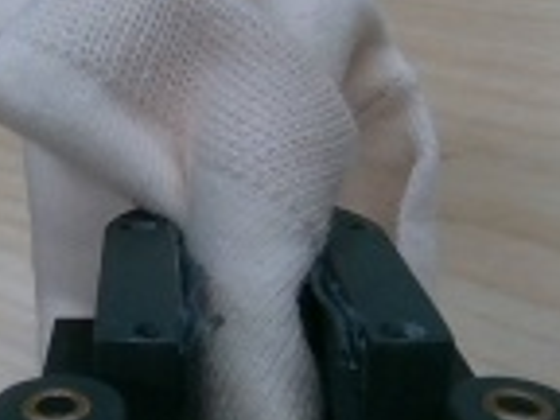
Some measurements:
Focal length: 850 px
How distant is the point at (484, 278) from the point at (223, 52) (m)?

Approximately 0.10 metres.

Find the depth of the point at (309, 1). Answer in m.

Estimated at 0.10 metres.

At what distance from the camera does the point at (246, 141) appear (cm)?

Its depth is about 9 centimetres.

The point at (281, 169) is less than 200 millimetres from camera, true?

Yes

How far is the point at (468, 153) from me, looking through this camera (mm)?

About 192 millimetres from the camera.

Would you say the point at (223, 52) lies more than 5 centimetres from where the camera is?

Yes

